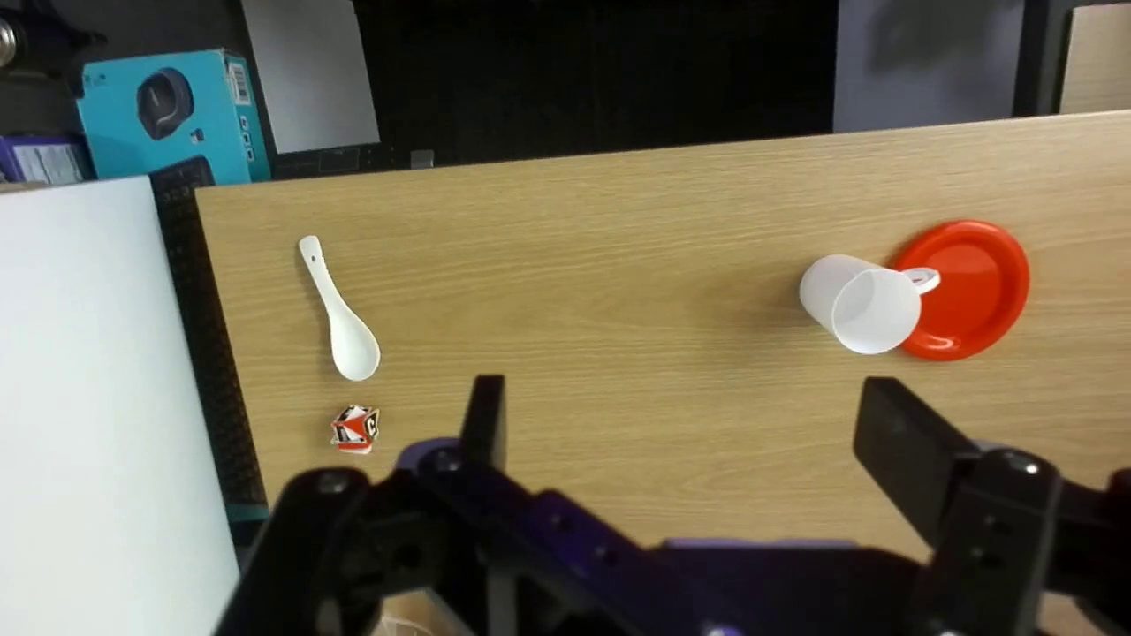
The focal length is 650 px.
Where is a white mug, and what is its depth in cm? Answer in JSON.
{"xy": [871, 308], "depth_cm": 61.5}
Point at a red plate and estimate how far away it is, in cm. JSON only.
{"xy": [980, 297], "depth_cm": 61.7}
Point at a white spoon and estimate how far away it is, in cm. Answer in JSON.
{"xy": [349, 332], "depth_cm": 62.0}
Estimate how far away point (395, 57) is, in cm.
124.0
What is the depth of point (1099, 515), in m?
0.111
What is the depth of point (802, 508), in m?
0.694
